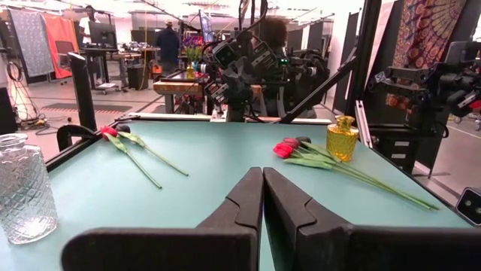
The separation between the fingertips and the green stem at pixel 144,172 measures 17.2 in.
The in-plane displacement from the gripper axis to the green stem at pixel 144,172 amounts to 8.2 in to the left and 7.0 in down.
